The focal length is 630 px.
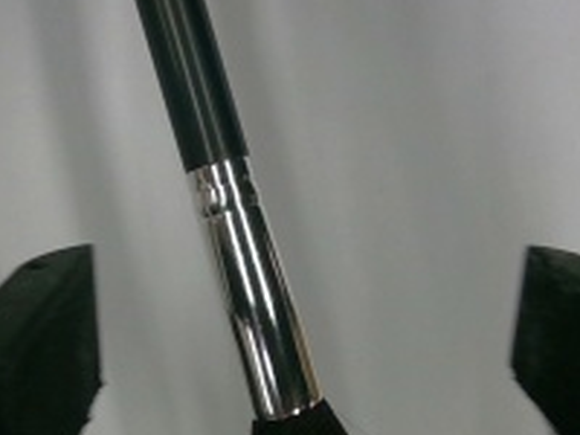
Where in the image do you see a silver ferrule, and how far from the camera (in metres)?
(250, 294), 0.096 metres

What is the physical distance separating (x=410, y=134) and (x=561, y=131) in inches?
1.78

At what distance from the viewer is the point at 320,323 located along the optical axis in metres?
0.18

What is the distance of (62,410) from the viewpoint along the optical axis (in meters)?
0.08

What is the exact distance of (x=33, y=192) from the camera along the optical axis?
0.16 m

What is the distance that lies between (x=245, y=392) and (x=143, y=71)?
9.2 centimetres

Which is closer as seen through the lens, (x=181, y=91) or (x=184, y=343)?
(x=181, y=91)

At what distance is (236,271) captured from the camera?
0.320ft

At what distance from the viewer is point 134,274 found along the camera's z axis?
0.17 m

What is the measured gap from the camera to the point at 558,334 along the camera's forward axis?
9.1cm

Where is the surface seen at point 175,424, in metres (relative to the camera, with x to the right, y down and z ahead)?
(-0.032, 0.058, 0.171)

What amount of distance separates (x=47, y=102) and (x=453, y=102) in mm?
111

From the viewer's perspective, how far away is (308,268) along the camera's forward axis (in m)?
0.18

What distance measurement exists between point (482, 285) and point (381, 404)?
4.5 centimetres

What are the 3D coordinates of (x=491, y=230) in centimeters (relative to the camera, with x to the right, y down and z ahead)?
(5.8, 0.4, 18.5)

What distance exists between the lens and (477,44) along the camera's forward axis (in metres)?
0.18

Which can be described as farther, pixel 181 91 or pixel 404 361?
pixel 404 361

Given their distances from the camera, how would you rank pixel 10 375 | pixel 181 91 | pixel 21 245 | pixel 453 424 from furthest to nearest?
pixel 453 424 > pixel 21 245 > pixel 181 91 > pixel 10 375
